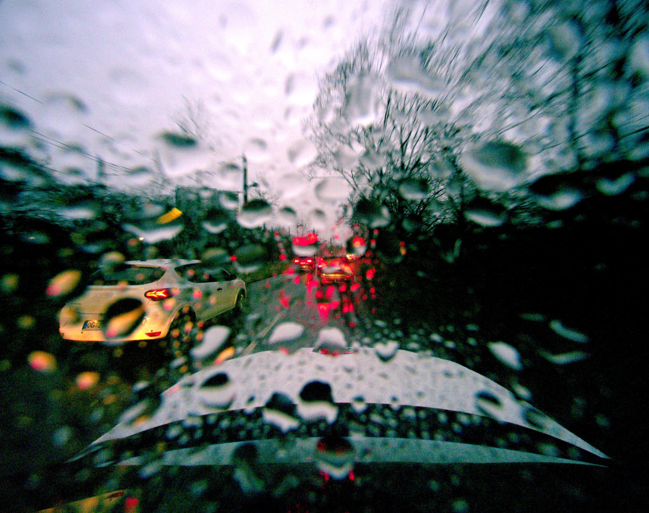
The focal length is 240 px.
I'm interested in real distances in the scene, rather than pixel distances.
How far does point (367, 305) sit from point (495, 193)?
11786 millimetres

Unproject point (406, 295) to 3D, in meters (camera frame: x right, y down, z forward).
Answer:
(2.46, 1.26, 7.72)

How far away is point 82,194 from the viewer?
30.8m

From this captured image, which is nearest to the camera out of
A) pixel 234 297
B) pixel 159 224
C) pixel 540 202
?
pixel 234 297

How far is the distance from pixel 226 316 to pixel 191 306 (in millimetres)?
1340

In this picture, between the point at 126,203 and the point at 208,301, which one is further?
the point at 126,203

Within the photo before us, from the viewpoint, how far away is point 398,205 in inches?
594

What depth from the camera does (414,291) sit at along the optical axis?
8.06 metres

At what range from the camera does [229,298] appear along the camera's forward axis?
5.86 metres

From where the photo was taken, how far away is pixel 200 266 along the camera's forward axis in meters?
5.03

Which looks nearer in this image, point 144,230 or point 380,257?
point 380,257

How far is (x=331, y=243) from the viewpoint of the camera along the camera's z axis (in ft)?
37.2

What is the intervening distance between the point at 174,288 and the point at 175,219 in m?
51.4

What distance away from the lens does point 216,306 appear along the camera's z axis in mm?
4909

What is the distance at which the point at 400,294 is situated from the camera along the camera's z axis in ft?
26.3

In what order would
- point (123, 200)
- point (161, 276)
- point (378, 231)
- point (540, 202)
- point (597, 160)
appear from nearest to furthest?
point (161, 276) < point (597, 160) < point (540, 202) < point (378, 231) < point (123, 200)

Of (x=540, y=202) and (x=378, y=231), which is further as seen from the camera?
(x=378, y=231)

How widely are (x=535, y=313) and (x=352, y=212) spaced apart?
2528 centimetres

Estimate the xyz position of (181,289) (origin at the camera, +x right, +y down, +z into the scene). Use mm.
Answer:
(-2528, 581, 4161)

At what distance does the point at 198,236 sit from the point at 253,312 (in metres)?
6.18

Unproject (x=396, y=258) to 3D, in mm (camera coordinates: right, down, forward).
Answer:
(4753, 220, 17052)

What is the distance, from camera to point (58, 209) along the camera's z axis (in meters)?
23.0

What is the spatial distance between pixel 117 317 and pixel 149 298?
40 centimetres
